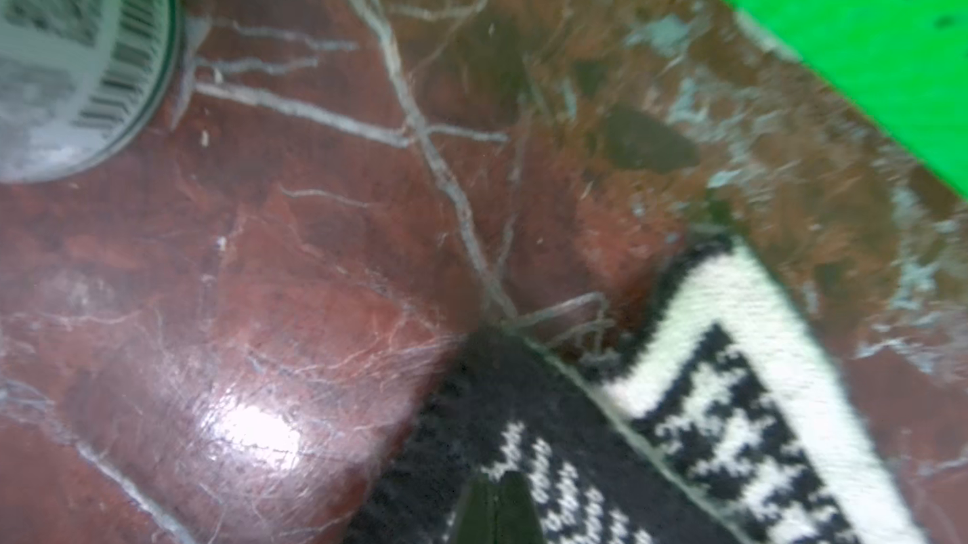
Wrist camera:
Query: How far forward, along the gripper's axis, is the tin can @ (14, 1) from the tips of the jaws?
Result: about 0.8 cm
Query: In the wrist view, how should the gripper be shifted to sit in line with the tin can @ (14, 1)?
Result: 6.7 cm to the left, then 8.7 cm up
